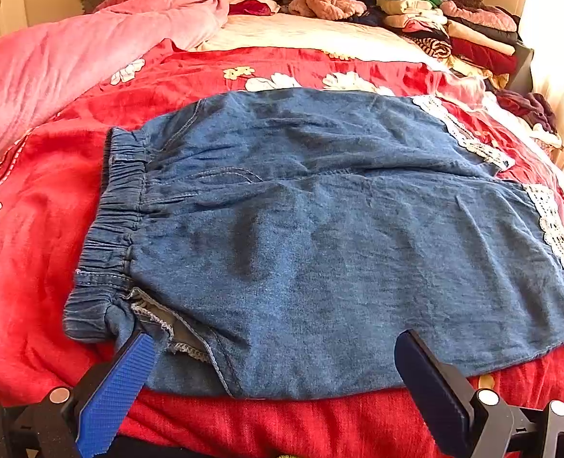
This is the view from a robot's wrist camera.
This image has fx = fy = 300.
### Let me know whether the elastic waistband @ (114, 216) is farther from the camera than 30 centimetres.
No

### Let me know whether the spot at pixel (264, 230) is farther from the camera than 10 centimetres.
Yes

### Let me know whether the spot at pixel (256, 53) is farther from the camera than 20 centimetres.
Yes

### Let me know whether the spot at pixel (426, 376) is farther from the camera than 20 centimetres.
No

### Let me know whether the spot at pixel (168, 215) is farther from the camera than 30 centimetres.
No

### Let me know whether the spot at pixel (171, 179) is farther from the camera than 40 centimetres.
No

